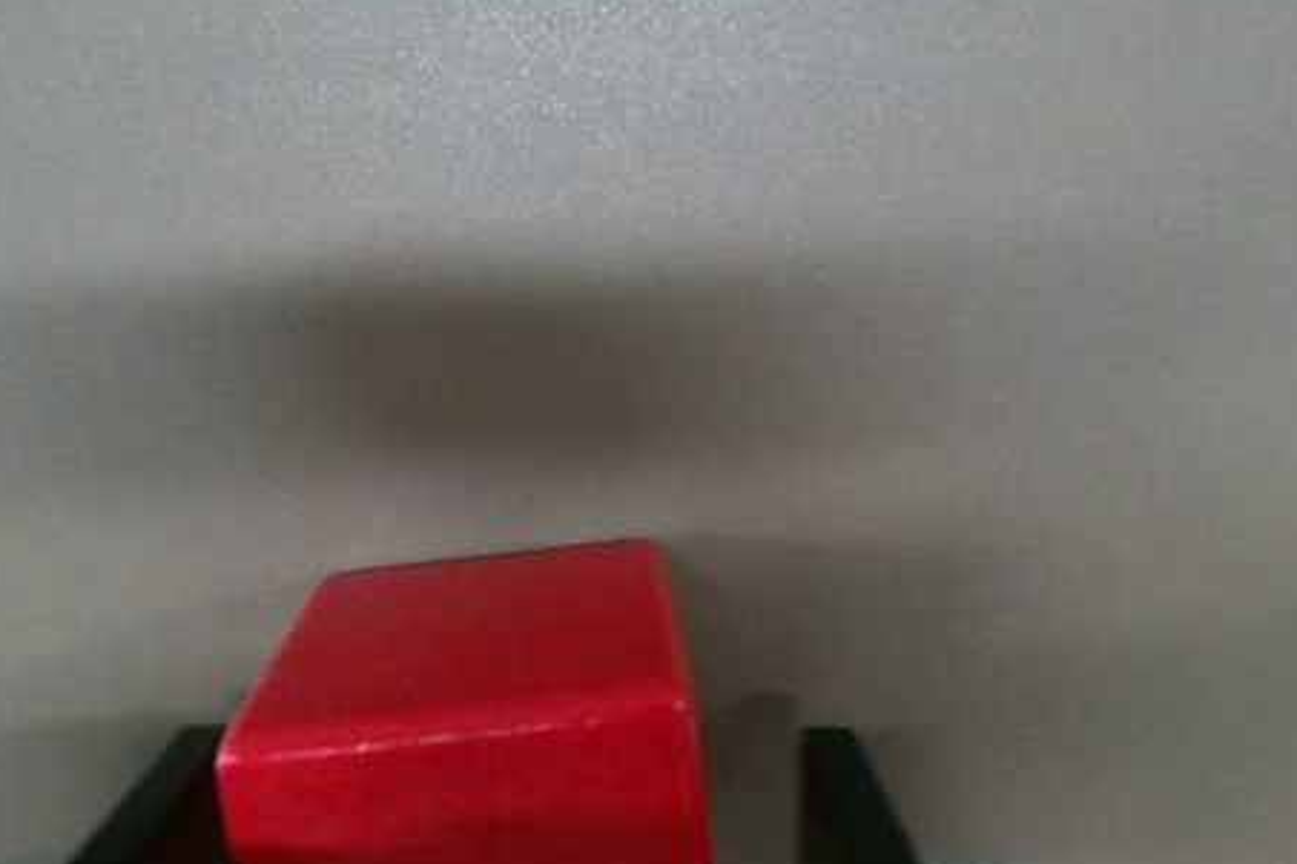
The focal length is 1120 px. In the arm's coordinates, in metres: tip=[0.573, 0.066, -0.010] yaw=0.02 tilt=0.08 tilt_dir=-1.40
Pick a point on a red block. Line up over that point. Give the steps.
Red block: at (466, 762)
Going straight down, the gripper lands at: (518, 766)
Offset right in the picture ≈ -0.002 m
Offset up in the picture ≈ 0.027 m
Picture right, in the arm's axes = (cos(yaw), sin(yaw)) = (cos(0.02), sin(0.02)) = (1.000, 0.020)
Picture up, in the arm's axes = (-sin(yaw), cos(yaw)) = (-0.020, 1.000)
Move = offset right · picture right + offset up · picture up = -0.002 · (1.000, 0.020) + 0.027 · (-0.020, 1.000) = (-0.003, 0.027) m
Goal = tip + move = (0.573, 0.066) + (-0.003, 0.027) = (0.570, 0.093) m
Distance to move = √((-0.003)² + 0.027²) = 0.027 m
Lined up before the move (within 0.02 m)? 0.027 ≥ 0.02, so no
